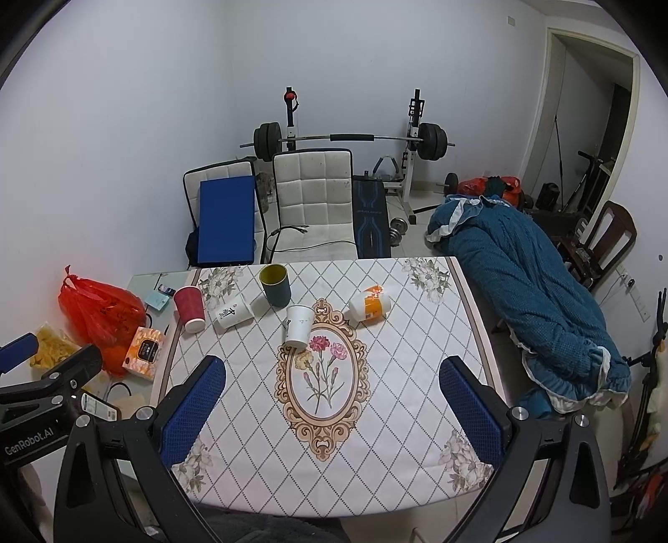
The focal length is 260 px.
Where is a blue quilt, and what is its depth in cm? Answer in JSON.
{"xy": [539, 293], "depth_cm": 108.8}
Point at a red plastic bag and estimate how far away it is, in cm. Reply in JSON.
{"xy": [112, 308], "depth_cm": 52.7}
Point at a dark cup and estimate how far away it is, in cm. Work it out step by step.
Location: (274, 280)
Endpoints: (263, 288), (289, 283)
Size in pixels = sqrt((289 - 263)^2 + (288 - 283)^2) = 26 px
Actual size ≈ 6.6 cm
Distance = focal length * actual size / size in pixels = 260 * 6.6 / 26 = 66.0 cm
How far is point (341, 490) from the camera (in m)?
0.399
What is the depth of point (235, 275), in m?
0.784
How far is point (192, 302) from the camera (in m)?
0.635
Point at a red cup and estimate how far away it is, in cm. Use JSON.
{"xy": [188, 300], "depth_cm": 63.2}
